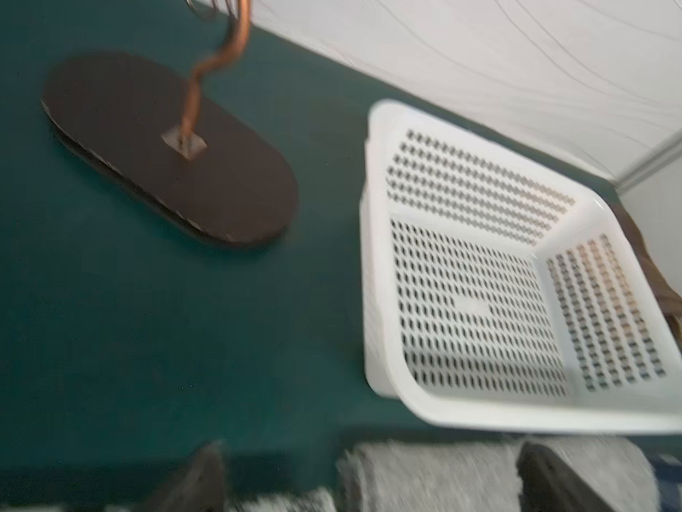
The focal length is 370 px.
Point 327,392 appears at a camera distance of 292 mm.
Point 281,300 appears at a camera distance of 315 mm.
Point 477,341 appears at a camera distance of 372 mm.
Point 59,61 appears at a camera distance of 342 mm.
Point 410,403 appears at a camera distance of 207 mm.
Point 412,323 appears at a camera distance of 351 mm.
